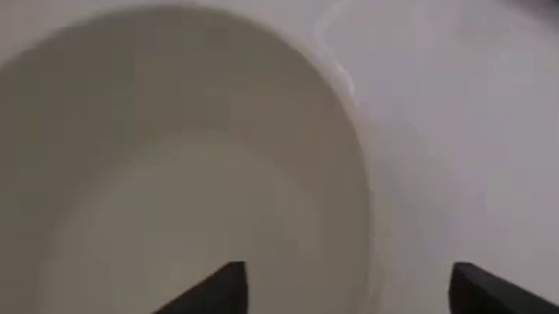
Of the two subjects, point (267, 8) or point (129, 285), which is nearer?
point (129, 285)

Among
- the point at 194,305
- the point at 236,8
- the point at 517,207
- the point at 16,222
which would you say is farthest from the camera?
the point at 236,8

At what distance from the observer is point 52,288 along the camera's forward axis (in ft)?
0.705

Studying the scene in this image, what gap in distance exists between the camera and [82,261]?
21.6 cm

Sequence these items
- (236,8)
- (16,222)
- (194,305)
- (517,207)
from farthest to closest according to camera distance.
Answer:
(236,8) → (16,222) → (517,207) → (194,305)

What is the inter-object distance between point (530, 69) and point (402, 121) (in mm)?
58

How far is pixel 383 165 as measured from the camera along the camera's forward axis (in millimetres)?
200

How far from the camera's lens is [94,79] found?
0.200 metres

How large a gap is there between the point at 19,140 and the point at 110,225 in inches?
2.04

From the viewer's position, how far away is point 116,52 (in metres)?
0.193

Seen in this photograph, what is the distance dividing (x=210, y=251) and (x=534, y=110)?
148mm

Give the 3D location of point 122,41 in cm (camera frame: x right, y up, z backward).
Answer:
(-6.0, 4.4, -19.0)

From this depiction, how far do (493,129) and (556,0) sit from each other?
0.069 metres

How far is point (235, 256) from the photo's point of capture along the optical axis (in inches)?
7.87

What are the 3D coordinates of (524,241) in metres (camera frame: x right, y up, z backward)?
(0.093, -0.032, -0.174)

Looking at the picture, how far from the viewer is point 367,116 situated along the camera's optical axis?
21.1cm

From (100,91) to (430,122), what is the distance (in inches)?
5.48

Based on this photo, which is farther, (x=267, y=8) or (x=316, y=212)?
(x=267, y=8)

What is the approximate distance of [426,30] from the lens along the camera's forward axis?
0.222 meters

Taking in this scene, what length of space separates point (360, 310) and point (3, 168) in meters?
0.157

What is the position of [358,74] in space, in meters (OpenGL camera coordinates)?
(0.037, 0.037, -0.221)

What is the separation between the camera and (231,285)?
0.089m

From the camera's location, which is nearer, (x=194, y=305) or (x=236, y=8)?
(x=194, y=305)
